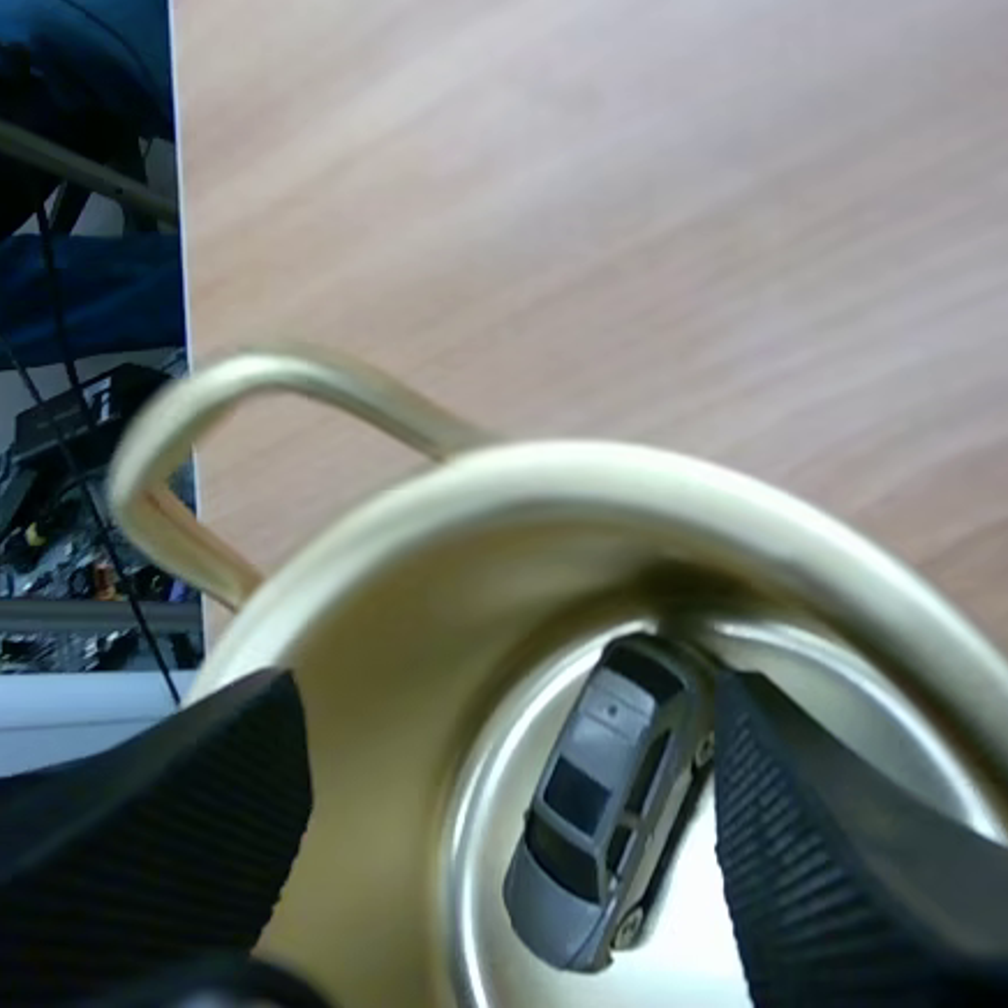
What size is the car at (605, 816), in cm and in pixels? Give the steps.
Actual span ≈ 6.5 cm
Opposite edges: (547, 963), (676, 642)
Span in pixels = √((676 - 547)² + (963 - 642)²) = 346 px
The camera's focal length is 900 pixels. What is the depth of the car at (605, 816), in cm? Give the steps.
Distance from the camera = focal length × actual span / span in pixels = 900 × 6.5 / 346 = 16.9 cm
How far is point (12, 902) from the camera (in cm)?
6.8
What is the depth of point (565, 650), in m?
0.198
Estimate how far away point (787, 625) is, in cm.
17.7
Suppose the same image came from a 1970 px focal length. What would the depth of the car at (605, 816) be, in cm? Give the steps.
Distance from the camera = focal length × actual span / span in pixels = 1970 × 6.5 / 346 = 37.0 cm
